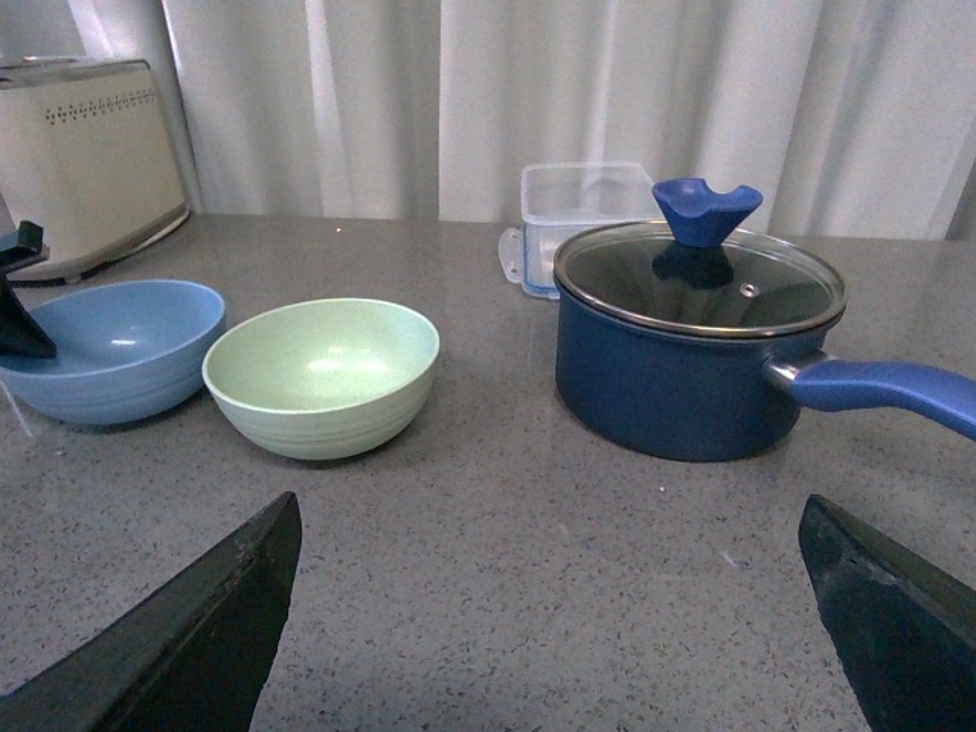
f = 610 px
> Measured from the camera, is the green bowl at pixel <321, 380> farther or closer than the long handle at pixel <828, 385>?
farther
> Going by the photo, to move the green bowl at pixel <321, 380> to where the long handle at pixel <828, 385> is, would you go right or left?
right
